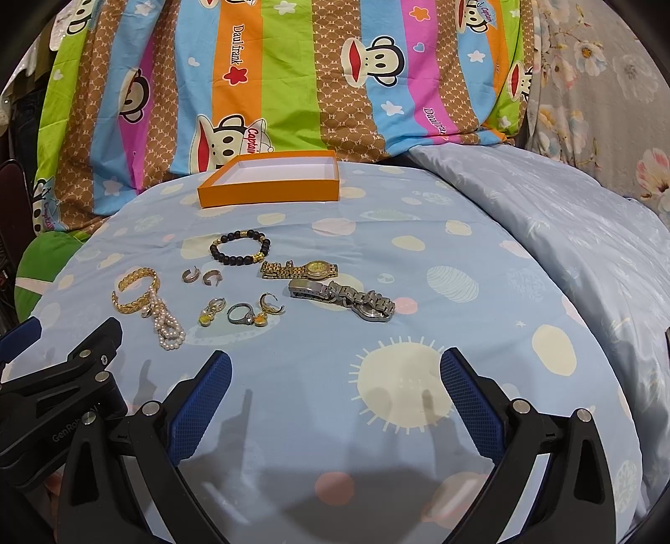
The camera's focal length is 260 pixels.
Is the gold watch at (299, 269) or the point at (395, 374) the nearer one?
The point at (395, 374)

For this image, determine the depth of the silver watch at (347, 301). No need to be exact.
194 mm

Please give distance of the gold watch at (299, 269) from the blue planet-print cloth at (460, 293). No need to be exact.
141 mm

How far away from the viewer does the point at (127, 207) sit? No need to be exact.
377 mm

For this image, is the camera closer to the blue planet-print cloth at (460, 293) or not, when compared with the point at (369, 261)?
Yes

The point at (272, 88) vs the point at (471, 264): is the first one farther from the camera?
Yes

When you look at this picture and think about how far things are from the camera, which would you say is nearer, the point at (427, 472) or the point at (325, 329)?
The point at (427, 472)

